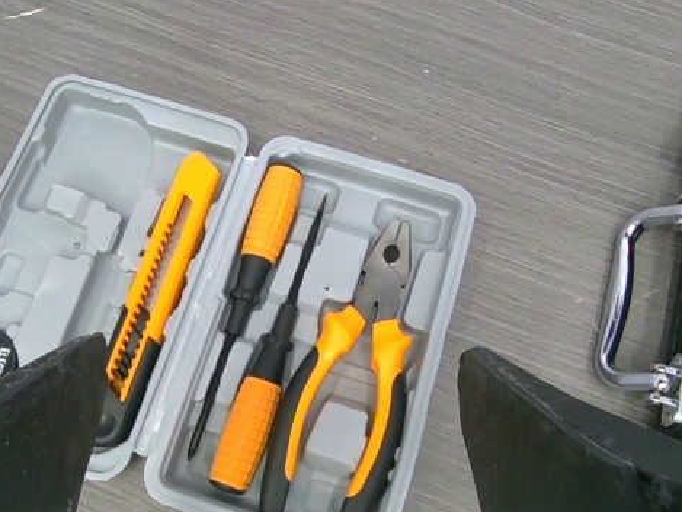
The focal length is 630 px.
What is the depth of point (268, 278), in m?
0.33
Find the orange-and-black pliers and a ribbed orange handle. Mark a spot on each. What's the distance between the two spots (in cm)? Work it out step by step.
Orange-and-black pliers: pixel (388, 261), depth ≈ 33.0 cm
Ribbed orange handle: pixel (272, 214), depth ≈ 33.0 cm
Difference across the image ≈ 6.6 cm
Depth difference = 33.0 − 33.0 = 0.0 cm
Total distance = √(difference across the image² + depth difference²) = √(6.6² + 0.0²) = 6.6 cm
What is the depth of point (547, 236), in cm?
35.5
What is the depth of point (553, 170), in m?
0.37
